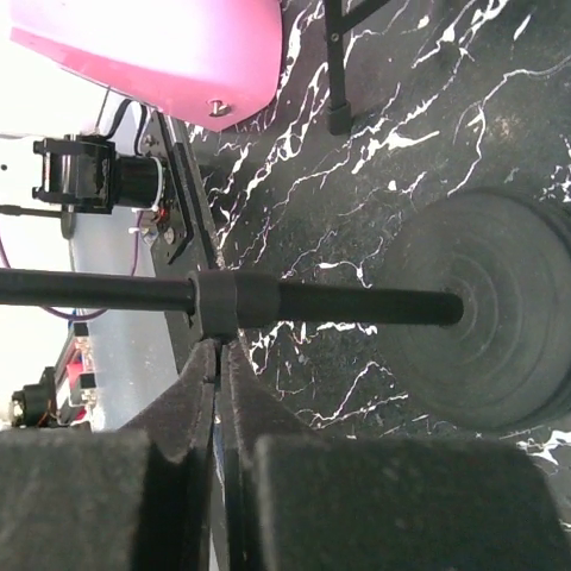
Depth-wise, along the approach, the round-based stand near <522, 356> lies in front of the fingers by 0.023 m.
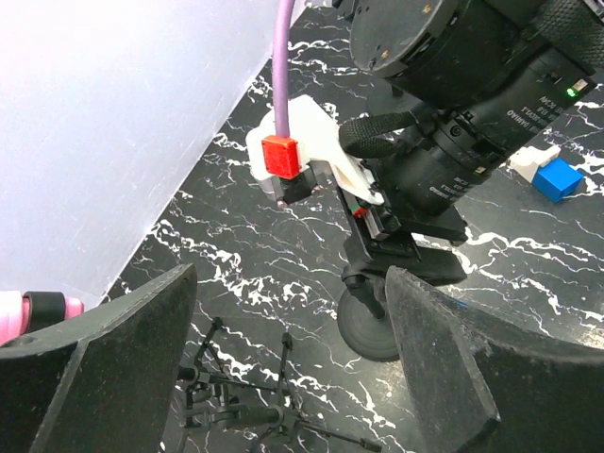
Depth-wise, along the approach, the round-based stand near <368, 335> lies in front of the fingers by 0.115 m.
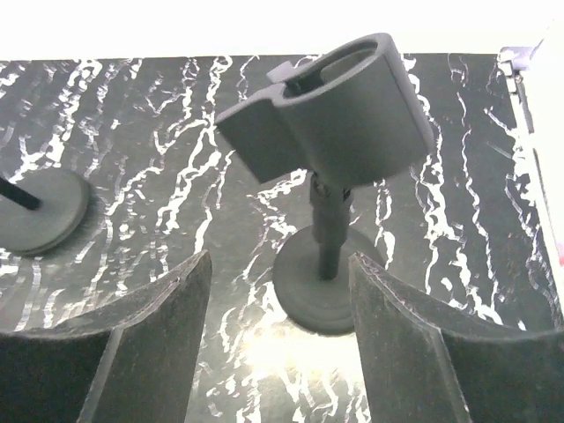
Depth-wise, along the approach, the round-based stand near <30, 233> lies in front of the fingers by 0.151 m.
